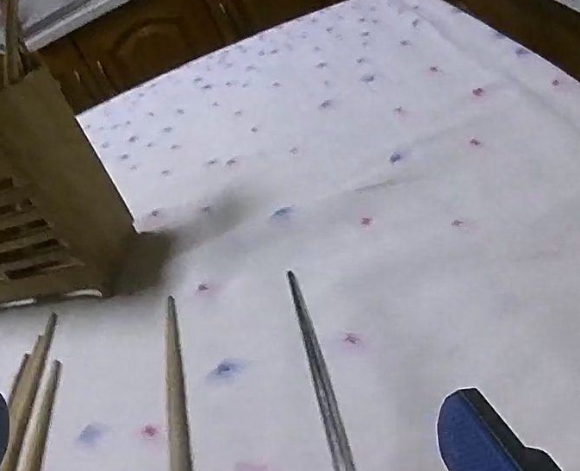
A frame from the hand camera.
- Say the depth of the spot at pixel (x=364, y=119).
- 350 millimeters
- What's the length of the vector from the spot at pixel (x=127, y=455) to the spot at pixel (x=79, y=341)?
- 95 millimeters
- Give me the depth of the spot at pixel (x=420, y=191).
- 274 millimeters
